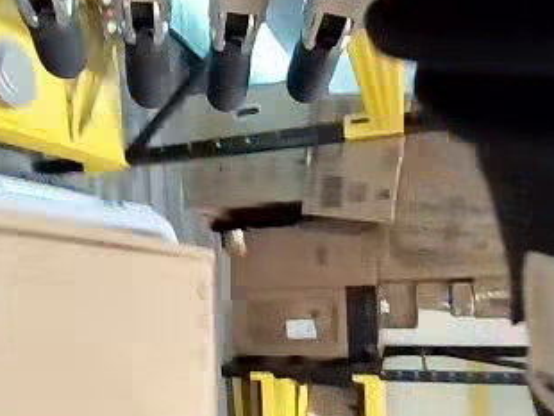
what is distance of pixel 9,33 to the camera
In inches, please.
Around 32.6 inches.
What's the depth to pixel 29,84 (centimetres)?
It's about 86.0 centimetres away.
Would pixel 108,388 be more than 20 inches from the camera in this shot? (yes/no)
No.
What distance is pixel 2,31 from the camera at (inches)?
The depth is 32.0 inches.
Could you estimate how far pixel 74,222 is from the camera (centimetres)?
Close to 31.4 centimetres.
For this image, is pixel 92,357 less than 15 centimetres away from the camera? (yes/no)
No.
